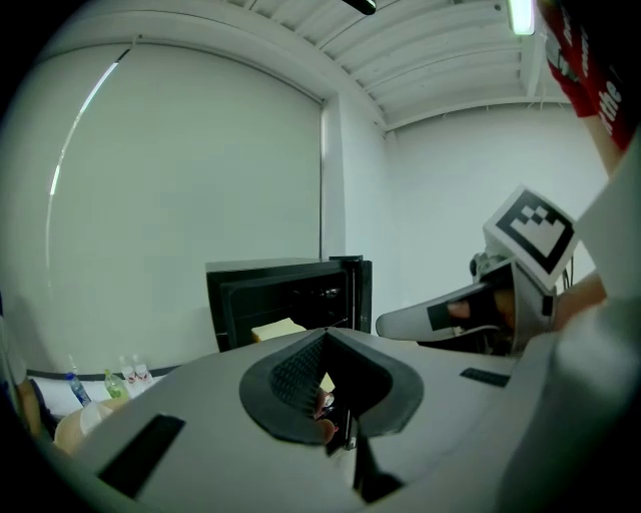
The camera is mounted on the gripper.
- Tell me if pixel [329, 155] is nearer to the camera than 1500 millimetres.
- Yes.
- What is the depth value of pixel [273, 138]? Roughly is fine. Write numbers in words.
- Eight hundred ninety millimetres.
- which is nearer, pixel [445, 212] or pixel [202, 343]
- Pixel [202, 343].
